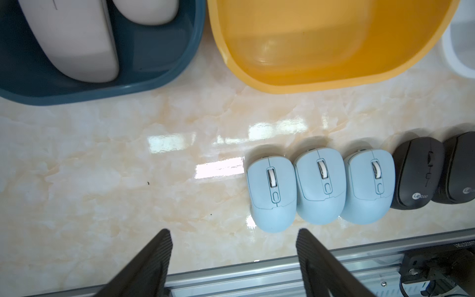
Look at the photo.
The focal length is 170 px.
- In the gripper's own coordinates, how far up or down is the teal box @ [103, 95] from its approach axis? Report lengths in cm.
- up: 6.5 centimeters
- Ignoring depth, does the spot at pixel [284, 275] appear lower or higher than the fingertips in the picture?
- lower
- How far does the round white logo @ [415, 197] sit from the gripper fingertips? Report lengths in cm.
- about 25.8 centimeters
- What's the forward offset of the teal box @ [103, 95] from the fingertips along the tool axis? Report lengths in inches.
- about 2.1 inches
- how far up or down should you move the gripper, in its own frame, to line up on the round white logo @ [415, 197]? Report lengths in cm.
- down: 6.3 centimeters
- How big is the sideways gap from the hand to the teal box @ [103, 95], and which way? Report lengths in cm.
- left: 9.1 centimeters
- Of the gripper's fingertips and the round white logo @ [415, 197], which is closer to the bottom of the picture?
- the gripper's fingertips
